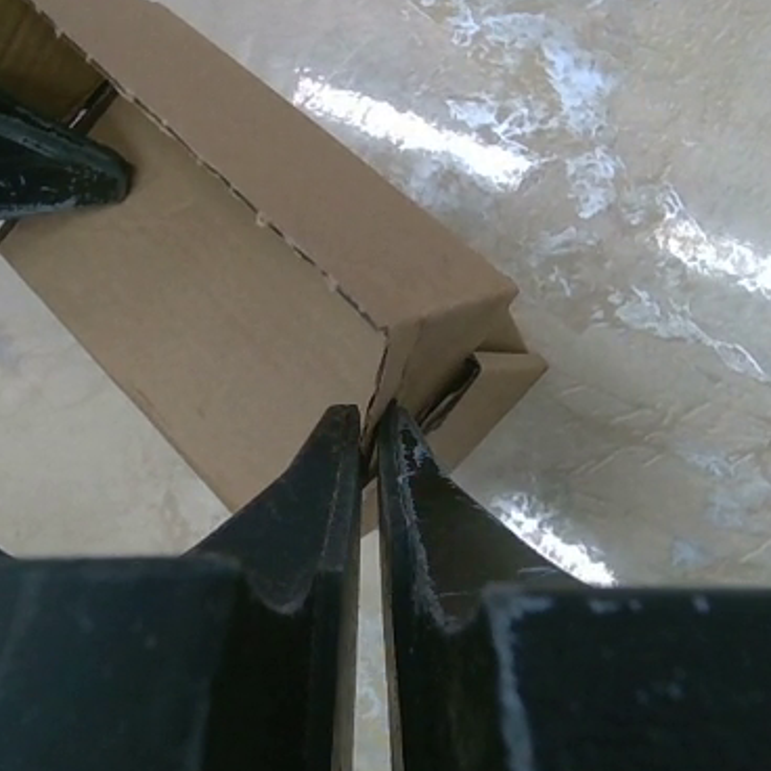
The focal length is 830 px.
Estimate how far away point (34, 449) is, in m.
0.32
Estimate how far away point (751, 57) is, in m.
0.24
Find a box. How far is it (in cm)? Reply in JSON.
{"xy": [265, 285], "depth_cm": 17.2}
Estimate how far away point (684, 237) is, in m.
0.24
